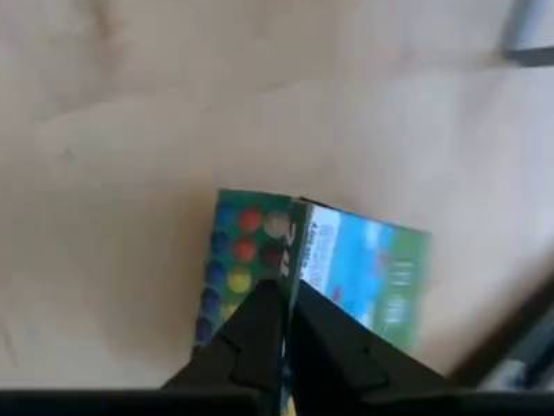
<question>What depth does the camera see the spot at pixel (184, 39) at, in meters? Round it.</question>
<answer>about 0.14 meters</answer>
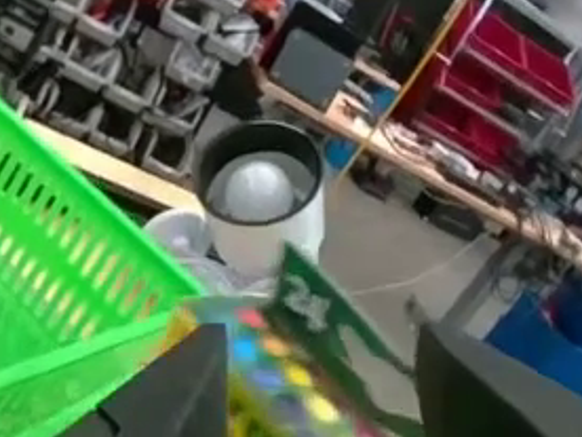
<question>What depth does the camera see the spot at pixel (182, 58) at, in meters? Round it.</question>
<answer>about 2.20 meters</answer>
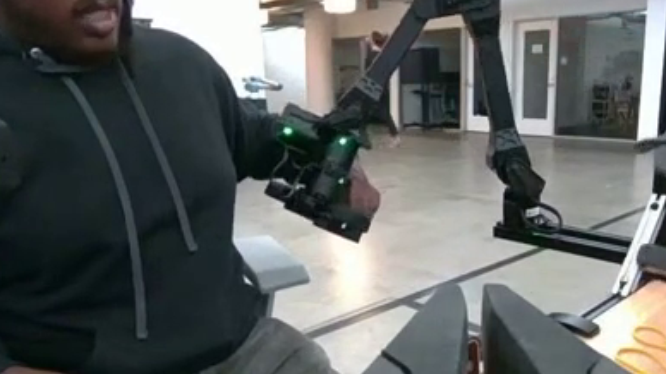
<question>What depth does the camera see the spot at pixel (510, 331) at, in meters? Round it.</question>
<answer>about 0.08 meters</answer>
